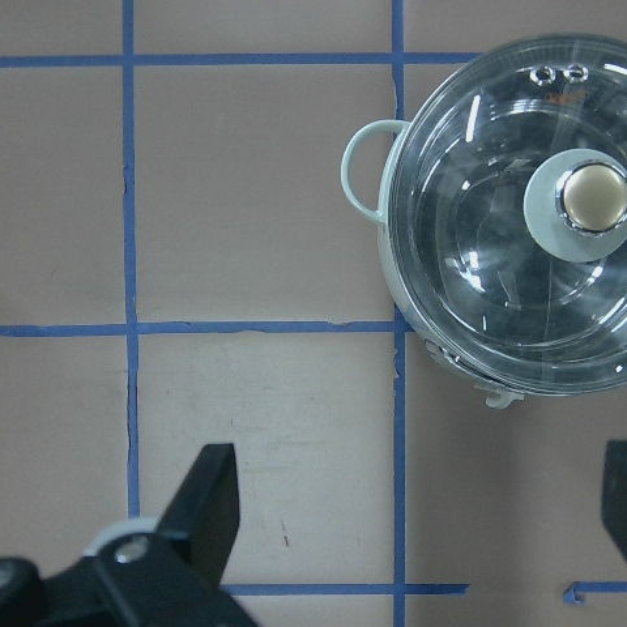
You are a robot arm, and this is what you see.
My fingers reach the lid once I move 3.7 in to the right, 2.3 in up and 8.1 in forward.
